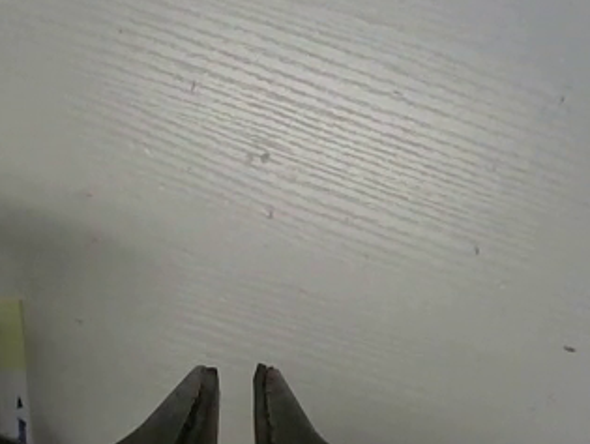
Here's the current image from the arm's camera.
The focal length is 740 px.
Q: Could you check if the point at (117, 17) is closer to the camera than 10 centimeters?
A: No
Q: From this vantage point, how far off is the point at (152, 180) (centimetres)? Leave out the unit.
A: 30.2
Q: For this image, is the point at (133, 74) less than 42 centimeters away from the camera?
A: Yes
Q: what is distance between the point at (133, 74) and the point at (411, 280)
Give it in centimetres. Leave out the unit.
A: 14.0
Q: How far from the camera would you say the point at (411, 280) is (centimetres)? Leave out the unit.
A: 29.0
